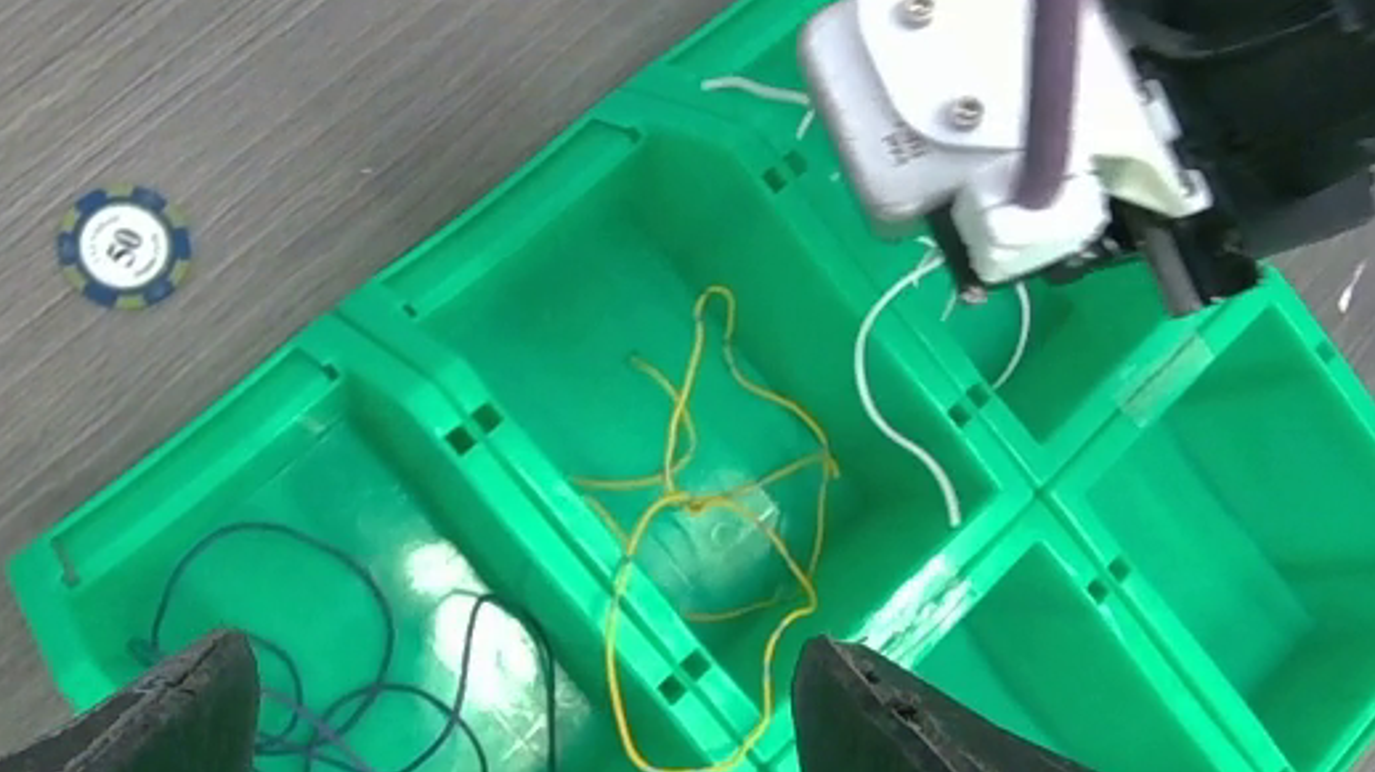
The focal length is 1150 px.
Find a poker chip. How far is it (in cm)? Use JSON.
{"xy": [120, 245], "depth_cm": 36.4}
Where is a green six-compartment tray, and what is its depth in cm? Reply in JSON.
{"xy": [1206, 579], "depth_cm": 44.9}
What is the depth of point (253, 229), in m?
0.377
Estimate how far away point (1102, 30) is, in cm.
21.4
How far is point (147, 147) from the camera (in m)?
0.371
